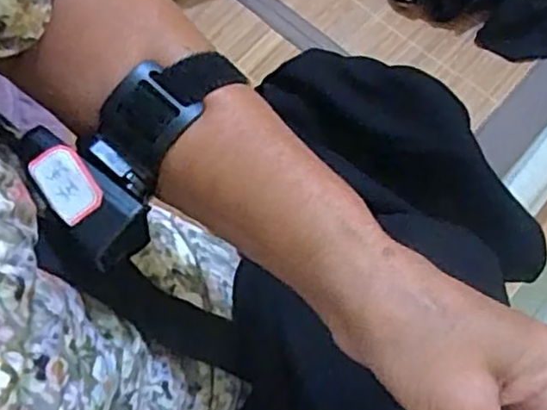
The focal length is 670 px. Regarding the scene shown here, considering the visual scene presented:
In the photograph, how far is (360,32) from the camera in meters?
0.620

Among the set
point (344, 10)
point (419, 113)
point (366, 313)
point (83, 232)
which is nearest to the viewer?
point (366, 313)

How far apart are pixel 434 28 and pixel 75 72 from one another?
1.340 ft

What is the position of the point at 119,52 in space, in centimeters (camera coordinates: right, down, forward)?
(-6.9, -7.0, 30.9)

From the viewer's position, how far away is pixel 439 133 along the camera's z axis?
0.501 metres

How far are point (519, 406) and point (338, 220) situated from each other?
10.4cm

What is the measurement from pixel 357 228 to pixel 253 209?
4.7cm

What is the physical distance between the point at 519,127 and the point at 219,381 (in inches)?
13.60

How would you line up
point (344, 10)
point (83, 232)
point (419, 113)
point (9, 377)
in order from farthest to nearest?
point (344, 10) > point (419, 113) > point (83, 232) > point (9, 377)

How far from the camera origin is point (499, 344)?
0.838 feet

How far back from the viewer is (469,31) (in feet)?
2.013

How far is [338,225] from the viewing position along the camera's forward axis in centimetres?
27.7

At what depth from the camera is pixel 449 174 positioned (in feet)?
1.676

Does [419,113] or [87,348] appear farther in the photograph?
[419,113]

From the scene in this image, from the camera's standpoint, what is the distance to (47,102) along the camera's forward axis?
346mm

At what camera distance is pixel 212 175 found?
301 mm

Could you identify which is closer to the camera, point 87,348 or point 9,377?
point 9,377

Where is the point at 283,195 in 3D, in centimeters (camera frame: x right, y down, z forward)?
(0.5, -0.5, 28.6)

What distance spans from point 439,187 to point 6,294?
0.356m

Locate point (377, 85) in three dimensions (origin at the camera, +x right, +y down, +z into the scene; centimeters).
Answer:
(8.4, -9.5, 52.2)

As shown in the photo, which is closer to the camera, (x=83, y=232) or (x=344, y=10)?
(x=83, y=232)

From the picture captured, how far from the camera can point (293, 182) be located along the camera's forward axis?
0.286m

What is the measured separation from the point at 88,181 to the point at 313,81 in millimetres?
264
